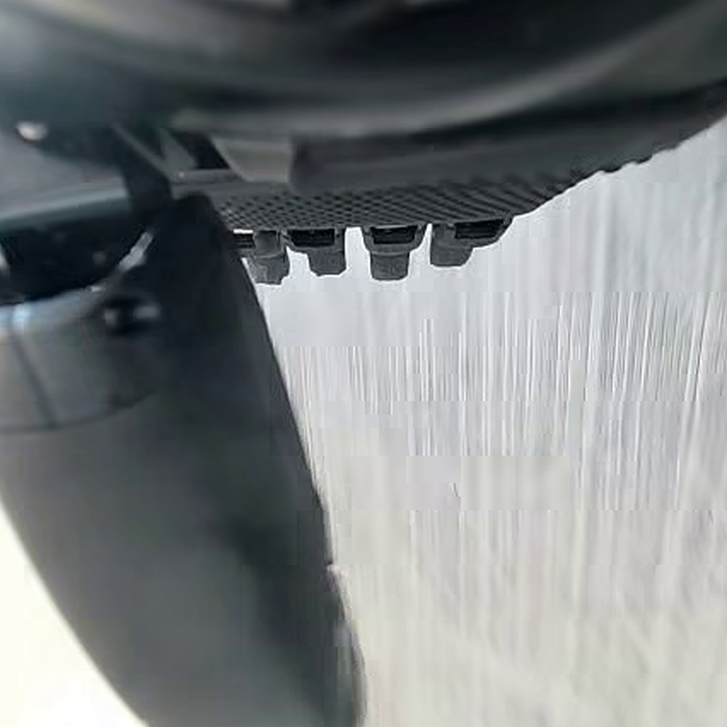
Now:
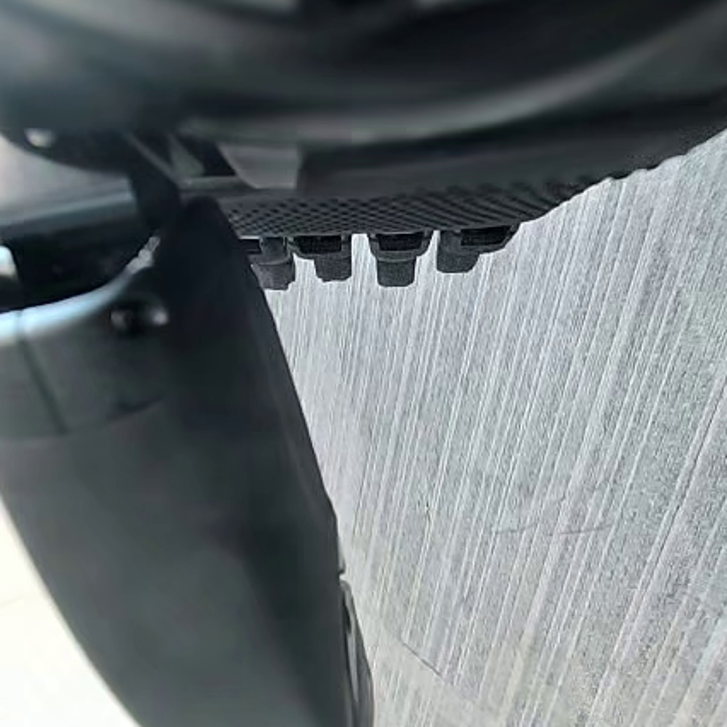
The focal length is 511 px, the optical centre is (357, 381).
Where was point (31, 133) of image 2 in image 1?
on the gripper
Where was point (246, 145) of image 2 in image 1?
on the gripper
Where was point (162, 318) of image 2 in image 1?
on the gripper
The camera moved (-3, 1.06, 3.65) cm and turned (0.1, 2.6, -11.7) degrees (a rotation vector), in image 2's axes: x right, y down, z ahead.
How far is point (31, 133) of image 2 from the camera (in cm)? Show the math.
Match in image 1: it moves with the camera, so can't triangulate
Depth ≈ 4.8 cm
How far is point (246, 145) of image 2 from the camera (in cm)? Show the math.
Match in image 1: it moves with the camera, so can't triangulate
Depth ≈ 5.2 cm
